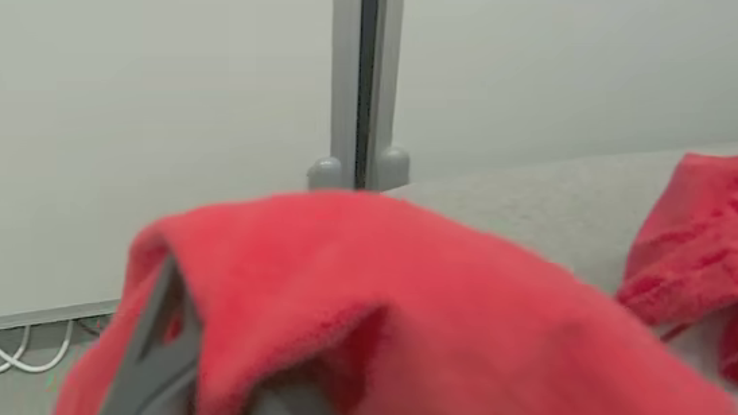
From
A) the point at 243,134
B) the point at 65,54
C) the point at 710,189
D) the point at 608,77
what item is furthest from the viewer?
the point at 608,77

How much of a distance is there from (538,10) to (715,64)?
0.812 ft

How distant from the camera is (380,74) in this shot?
28.60 inches

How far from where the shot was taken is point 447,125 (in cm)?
78.6

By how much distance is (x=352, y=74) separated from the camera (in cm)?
71.7

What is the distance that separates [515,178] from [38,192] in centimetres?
48.6

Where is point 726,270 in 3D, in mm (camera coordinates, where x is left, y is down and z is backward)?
(-120, 22, -252)

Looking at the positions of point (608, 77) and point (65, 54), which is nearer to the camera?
point (65, 54)

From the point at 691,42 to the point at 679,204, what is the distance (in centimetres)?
59.1

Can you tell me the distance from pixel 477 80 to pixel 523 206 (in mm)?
338

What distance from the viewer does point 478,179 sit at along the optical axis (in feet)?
1.65

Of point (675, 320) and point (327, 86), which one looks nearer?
point (675, 320)

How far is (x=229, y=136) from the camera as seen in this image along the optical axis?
70.6cm

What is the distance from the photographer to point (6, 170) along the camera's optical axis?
0.64 metres

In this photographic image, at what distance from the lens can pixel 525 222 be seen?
439 mm

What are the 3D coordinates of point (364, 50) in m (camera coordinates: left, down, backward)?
(0.008, -0.165, -0.713)

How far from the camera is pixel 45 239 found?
2.281 ft
